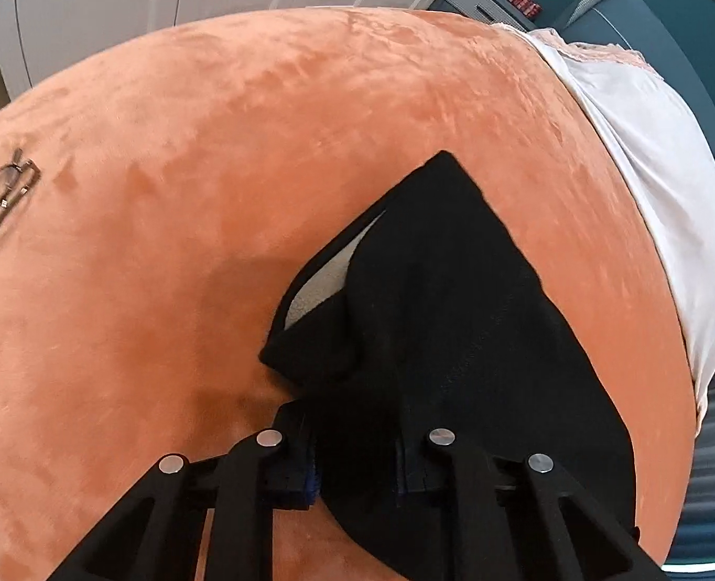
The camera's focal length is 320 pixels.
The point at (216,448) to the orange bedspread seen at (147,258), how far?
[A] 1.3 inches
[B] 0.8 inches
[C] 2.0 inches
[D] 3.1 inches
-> D
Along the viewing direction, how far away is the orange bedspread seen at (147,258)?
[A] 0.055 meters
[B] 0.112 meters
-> B
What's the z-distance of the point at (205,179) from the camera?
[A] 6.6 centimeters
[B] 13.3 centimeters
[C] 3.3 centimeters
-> B
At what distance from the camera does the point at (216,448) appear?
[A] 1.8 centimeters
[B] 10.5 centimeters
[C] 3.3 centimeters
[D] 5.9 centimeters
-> B
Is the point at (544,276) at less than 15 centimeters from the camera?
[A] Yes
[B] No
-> B
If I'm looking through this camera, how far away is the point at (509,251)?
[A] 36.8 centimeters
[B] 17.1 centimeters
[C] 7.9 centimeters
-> B
